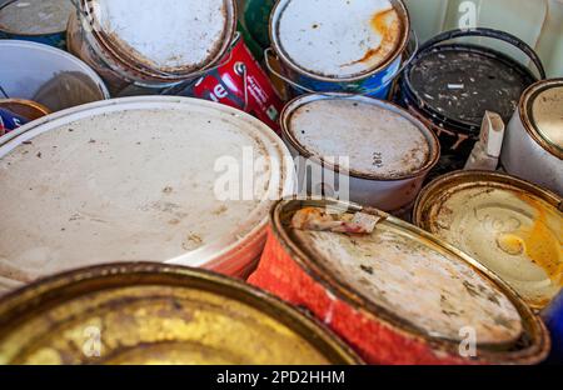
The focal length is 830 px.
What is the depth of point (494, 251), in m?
0.601
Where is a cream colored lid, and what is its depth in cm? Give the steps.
Pixel: (418, 284)
Opposite edges: (293, 231), (521, 329)
Span in the image = √((521 - 293)² + (329 - 231)²) = 248 px
True span ≈ 14.2 cm
Depth = focal length · true span / span in the image = 830 · 14.2 / 248 = 47.5 cm
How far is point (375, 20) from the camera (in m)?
0.736
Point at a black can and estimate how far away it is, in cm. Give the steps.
Pixel: (464, 88)
Opposite edges: (423, 121), (521, 40)
Span in the image = √((521 - 423)² + (121 - 40)²) = 127 px
True span ≈ 11.4 cm
Depth = focal length · true span / span in the image = 830 · 11.4 / 127 = 74.5 cm
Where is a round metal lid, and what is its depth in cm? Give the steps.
Pixel: (367, 125)
Opposite edges: (282, 115), (438, 154)
Span in the image = √((438 - 282)² + (154 - 115)²) = 161 px
True span ≈ 13.3 cm
Depth = focal length · true span / span in the image = 830 · 13.3 / 161 = 68.6 cm
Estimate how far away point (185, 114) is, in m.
0.614
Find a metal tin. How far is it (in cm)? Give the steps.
Pixel: (397, 293)
Opposite edges: (267, 245), (547, 345)
Span in the image = √((547 - 267)² + (345 - 245)²) = 297 px
True span ≈ 16.4 cm
Depth = focal length · true span / span in the image = 830 · 16.4 / 297 = 45.8 cm
